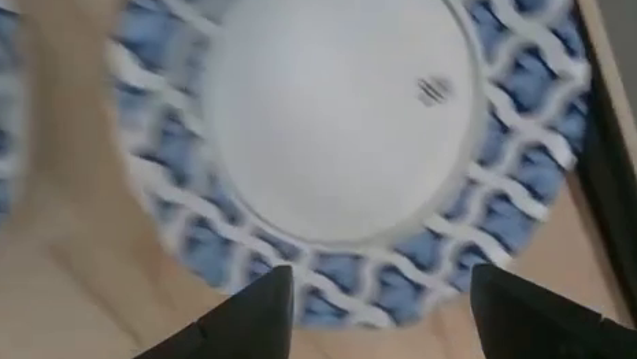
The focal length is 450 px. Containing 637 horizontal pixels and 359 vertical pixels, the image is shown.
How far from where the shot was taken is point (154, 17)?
145 mm

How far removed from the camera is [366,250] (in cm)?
21.0

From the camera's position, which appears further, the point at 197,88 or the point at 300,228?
the point at 300,228

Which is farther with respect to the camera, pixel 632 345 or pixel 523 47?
pixel 523 47

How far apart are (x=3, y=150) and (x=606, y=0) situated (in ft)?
4.55

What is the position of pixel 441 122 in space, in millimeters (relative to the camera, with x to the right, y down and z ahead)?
(60, -28, 216)

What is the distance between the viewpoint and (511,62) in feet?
0.65

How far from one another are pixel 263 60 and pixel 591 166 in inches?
7.23

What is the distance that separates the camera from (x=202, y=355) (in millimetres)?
62

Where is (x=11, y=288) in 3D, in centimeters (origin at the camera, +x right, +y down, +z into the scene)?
(-13.6, 4.8, 19.9)

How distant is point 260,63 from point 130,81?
0.193 feet

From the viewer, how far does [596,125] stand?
8.87 inches

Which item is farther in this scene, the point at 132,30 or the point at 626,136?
the point at 626,136

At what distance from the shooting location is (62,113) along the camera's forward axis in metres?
0.19

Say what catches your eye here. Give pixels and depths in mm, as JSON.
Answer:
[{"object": "far-row bowl", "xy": [339, 92], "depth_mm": 204}]

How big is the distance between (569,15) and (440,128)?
0.07 meters

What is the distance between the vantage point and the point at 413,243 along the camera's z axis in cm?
20.9

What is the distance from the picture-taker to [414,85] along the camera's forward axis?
0.21 metres
